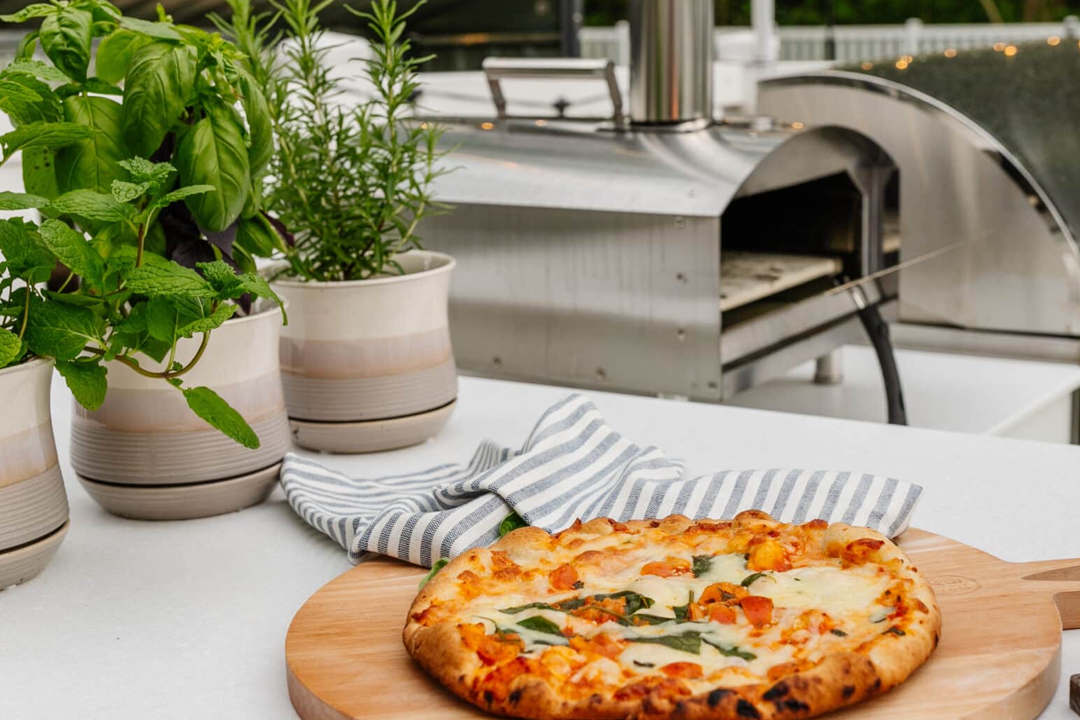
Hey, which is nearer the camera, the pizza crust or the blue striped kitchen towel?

the pizza crust

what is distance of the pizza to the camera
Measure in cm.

114.1 cm

